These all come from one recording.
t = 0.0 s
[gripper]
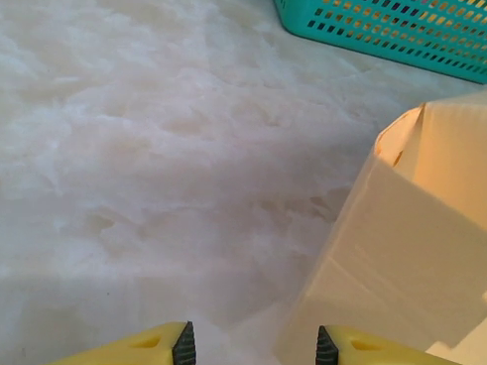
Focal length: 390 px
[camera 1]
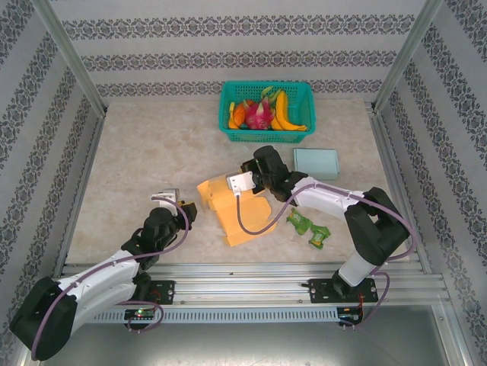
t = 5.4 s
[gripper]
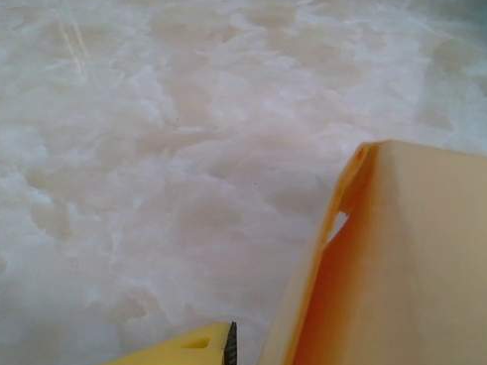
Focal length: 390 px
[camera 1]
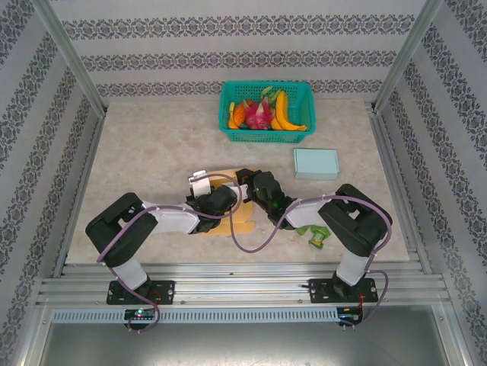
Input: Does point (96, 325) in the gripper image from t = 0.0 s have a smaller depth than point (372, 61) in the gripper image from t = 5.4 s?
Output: Yes.
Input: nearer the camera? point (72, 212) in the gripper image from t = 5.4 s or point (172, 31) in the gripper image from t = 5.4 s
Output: point (72, 212) in the gripper image from t = 5.4 s
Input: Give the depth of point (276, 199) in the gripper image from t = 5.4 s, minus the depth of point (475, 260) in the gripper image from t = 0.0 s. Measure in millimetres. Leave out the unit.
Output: 100
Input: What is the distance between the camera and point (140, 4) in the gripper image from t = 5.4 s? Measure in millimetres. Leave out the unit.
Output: 323
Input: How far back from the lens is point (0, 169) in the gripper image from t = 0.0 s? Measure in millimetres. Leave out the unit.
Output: 195
